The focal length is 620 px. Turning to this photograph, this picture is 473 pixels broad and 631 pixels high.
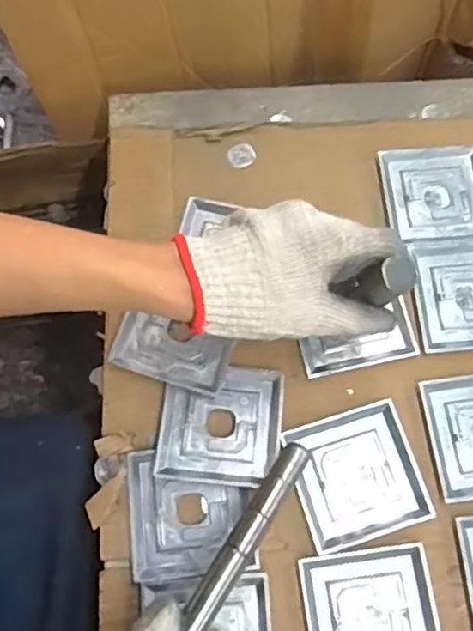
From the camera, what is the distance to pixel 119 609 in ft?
1.426

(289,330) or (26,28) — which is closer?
(289,330)

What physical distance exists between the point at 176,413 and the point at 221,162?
0.223 metres

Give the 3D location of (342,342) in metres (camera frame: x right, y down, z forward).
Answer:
(0.085, 0.022, 0.493)

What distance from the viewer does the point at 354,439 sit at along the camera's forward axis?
467 millimetres

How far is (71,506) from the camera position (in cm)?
49.2

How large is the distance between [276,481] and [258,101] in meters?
0.336

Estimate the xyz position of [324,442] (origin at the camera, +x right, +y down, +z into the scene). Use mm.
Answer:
(66, 96, 467)

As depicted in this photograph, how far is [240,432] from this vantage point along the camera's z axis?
46.5 cm

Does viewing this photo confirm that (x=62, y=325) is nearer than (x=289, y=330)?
No

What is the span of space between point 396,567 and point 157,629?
179 mm

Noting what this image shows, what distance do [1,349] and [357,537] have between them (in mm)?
888

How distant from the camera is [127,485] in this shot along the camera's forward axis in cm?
45.9

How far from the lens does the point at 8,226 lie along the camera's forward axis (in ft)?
1.215

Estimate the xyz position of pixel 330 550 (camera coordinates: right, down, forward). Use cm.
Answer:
(6.7, 16.8, 44.6)

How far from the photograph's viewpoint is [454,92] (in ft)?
1.838

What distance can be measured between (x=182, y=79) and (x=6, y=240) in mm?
303

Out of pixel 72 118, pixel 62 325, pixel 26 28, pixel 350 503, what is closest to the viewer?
pixel 350 503

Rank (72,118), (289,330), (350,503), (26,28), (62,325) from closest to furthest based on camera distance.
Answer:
(289,330), (350,503), (26,28), (72,118), (62,325)

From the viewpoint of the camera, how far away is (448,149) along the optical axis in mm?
537

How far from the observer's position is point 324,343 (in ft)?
1.613

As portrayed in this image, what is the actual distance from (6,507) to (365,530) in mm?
274
